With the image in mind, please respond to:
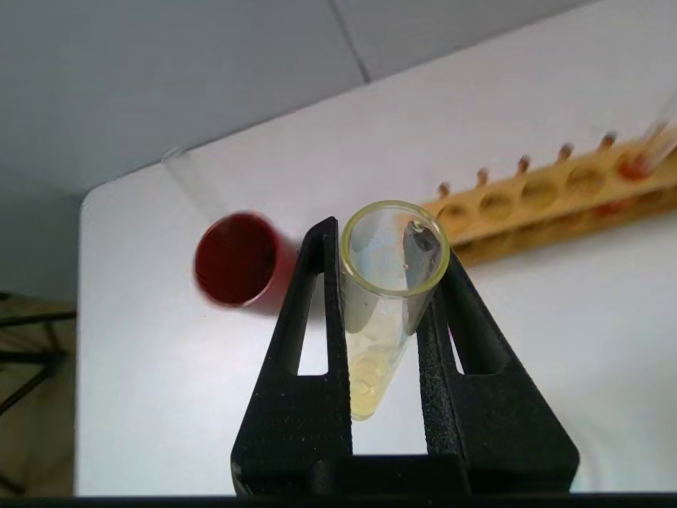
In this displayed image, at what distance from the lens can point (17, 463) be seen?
1.465 meters

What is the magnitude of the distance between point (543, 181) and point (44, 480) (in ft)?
5.606

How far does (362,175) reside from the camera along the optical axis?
1.496 ft

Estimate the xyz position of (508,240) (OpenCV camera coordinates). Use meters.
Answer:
(0.140, -0.011, 0.375)

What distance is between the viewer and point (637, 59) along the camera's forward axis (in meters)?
0.396

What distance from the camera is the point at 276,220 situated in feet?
1.563

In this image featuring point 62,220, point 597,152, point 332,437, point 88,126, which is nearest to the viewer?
point 332,437

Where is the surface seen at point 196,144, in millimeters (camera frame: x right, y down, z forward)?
(-168, -128, 534)

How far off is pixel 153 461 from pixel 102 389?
103 millimetres

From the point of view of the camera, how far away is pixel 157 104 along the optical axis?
1.494 ft

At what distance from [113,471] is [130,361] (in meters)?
0.110

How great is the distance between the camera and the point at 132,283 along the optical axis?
0.519 m

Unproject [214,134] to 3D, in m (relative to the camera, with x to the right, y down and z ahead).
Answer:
(-0.142, -0.138, 0.521)

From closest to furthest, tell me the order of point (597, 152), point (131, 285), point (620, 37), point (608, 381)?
1. point (597, 152)
2. point (608, 381)
3. point (620, 37)
4. point (131, 285)

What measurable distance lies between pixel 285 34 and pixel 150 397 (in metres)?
0.380

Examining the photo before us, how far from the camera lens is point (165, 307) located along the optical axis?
49.4cm

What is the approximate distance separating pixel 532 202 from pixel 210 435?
355 millimetres

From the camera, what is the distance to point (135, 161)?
544mm

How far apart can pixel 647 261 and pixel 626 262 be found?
1.5 cm

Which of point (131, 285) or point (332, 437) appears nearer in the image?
point (332, 437)

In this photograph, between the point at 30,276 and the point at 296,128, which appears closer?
the point at 296,128

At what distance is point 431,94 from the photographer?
17.84 inches
